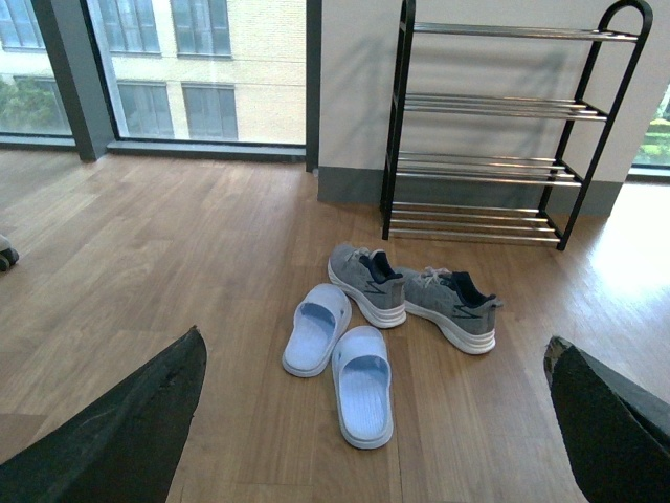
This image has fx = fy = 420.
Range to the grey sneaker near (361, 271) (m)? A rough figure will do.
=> 0.89 m
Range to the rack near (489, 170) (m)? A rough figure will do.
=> 1.28 m
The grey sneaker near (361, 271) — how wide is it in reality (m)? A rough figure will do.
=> 0.11 m
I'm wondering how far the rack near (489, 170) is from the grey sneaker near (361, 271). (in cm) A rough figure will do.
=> 64 cm
